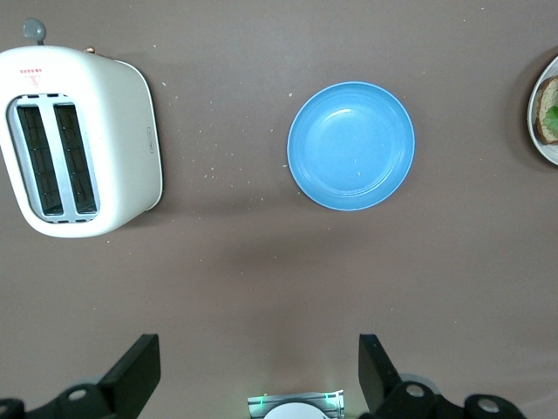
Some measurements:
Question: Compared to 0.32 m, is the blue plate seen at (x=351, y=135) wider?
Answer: no

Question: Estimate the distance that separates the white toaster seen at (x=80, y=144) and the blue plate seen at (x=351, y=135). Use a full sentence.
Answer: Taking depth into account, the white toaster seen at (x=80, y=144) and the blue plate seen at (x=351, y=135) are 15.1 in apart.

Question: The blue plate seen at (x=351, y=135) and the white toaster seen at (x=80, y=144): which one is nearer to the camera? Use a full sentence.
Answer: In the comparison between the blue plate seen at (x=351, y=135) and the white toaster seen at (x=80, y=144), the closer to the camera is the white toaster.

